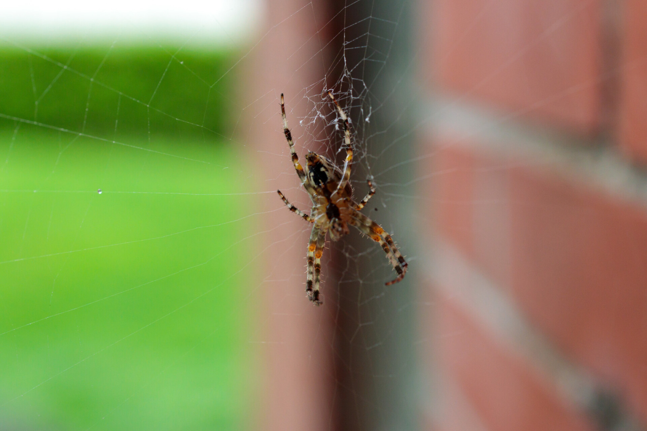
[request] Which lies at the greater depth: the surface at 638,95 or the surface at 375,353?
[reply] Between the surface at 638,95 and the surface at 375,353, the object deeper in the scene is the surface at 375,353.
[request] Is the surface at 535,96 in front of the red brick at 455,196, as seen from the camera? Answer yes or no.
[reply] Yes.
[request] What's the distance between the red brick at 455,196 and the surface at 535,96 in inches?
[reply] Taking depth into account, the red brick at 455,196 and the surface at 535,96 are 4.5 inches apart.
[request] For this image, determine the depth of the surface at 469,6. (Unit: inches)
[reply] As far as I can tell, the surface at 469,6 is 16.1 inches from the camera.
